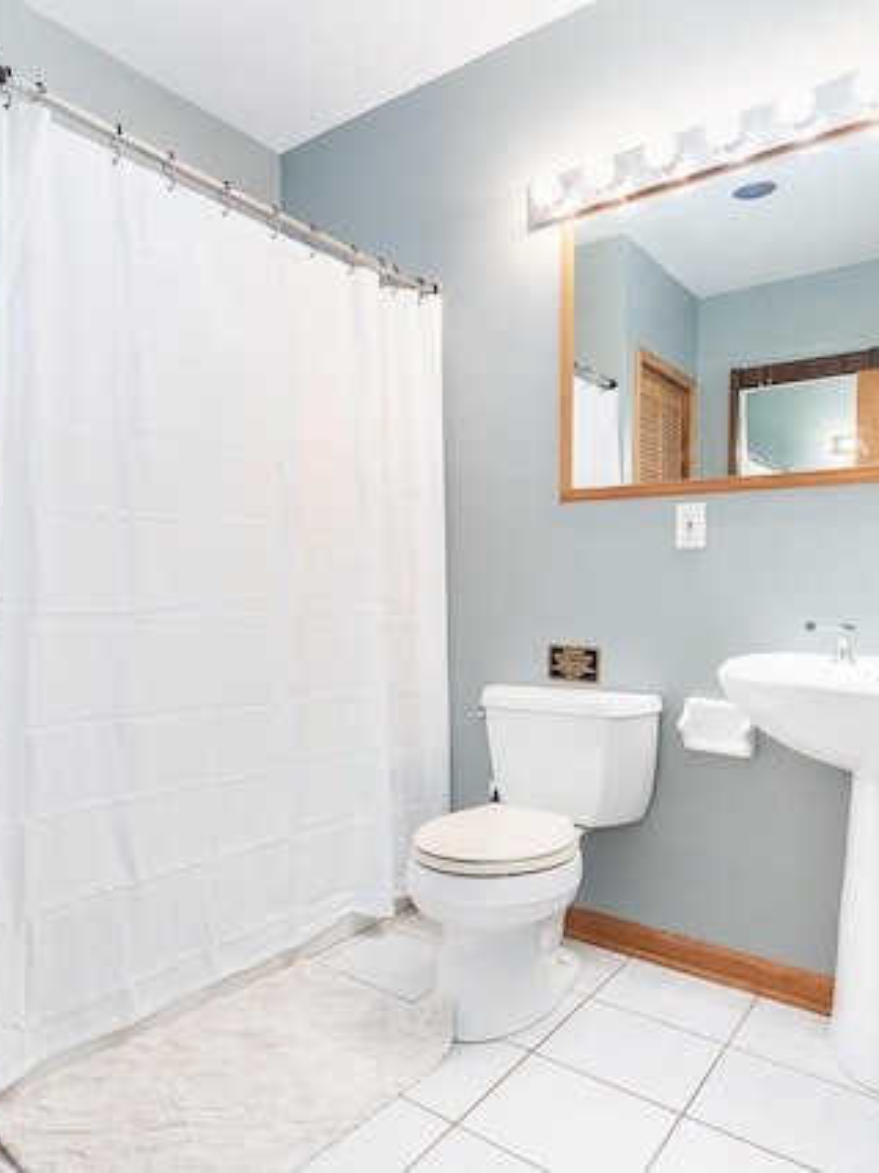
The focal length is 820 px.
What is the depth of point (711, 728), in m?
1.950
